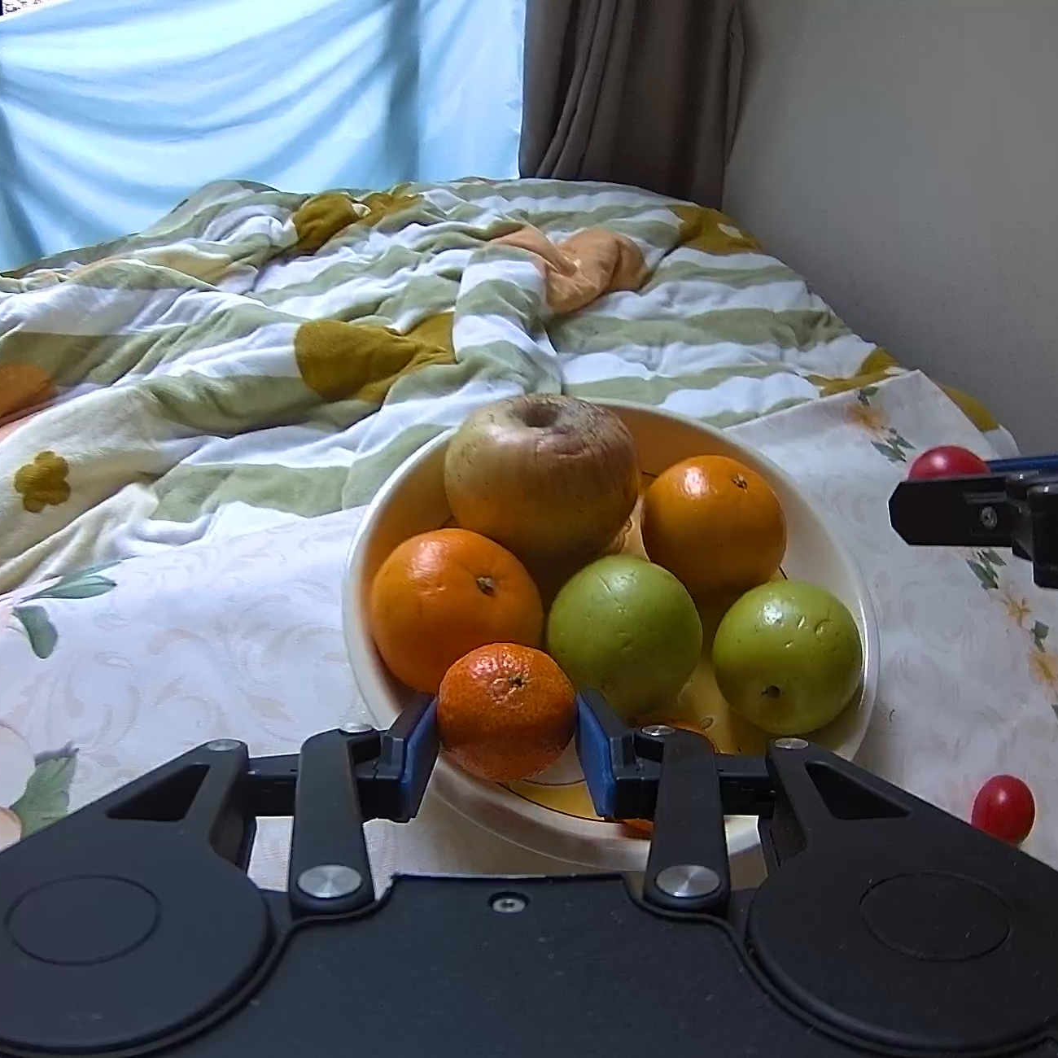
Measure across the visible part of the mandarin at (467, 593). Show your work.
Actual size ≈ 5.2 cm
Edge pixels: (374, 638), (524, 567)
Size in pixels = √((524 - 374)² + (638 - 567)²) = 166 px
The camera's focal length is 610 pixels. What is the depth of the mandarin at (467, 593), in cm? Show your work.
Depth = focal length · actual size / size in pixels = 610 · 5.2 / 166 = 19.1 cm
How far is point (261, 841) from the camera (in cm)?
17.5
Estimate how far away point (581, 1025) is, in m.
0.042
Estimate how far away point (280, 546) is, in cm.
25.6
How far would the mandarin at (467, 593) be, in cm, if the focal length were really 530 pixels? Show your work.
Depth = focal length · actual size / size in pixels = 530 · 5.2 / 166 = 16.6 cm
